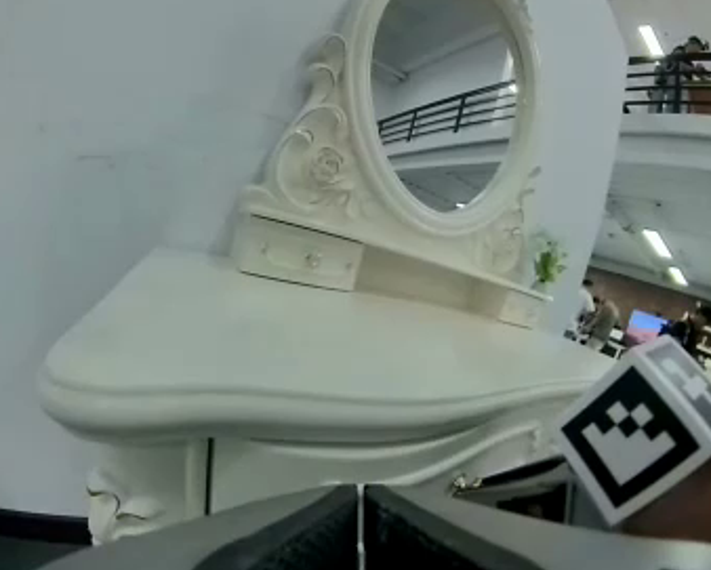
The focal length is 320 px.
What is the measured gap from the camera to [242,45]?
1.523 ft

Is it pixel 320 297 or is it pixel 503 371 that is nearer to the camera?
pixel 503 371

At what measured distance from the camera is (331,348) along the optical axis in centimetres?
23.2

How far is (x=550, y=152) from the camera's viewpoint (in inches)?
32.10

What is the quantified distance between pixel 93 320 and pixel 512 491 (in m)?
0.296

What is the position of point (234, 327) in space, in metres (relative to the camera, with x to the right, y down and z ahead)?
(-0.087, 0.029, 0.218)

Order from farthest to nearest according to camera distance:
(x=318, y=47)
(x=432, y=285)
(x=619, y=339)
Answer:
1. (x=619, y=339)
2. (x=432, y=285)
3. (x=318, y=47)

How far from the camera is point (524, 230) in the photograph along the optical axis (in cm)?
80.1

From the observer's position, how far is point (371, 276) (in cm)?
55.9

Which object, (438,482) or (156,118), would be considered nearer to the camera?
(438,482)

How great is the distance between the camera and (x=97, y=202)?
423 mm

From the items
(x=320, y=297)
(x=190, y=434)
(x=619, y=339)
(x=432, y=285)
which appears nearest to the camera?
(x=190, y=434)

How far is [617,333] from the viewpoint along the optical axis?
219.79 inches

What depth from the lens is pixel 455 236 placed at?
2.300ft

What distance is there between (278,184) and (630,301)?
7.375 metres

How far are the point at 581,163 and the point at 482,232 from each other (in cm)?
57.3

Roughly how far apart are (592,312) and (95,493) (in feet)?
21.096

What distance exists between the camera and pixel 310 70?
1.652 ft

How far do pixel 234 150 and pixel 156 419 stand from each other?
49.8 centimetres

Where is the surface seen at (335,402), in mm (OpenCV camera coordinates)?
(-11, 62, 159)

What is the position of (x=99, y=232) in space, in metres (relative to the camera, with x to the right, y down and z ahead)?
(-0.412, -0.096, 0.433)

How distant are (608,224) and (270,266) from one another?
5699mm

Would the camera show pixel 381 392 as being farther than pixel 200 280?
No
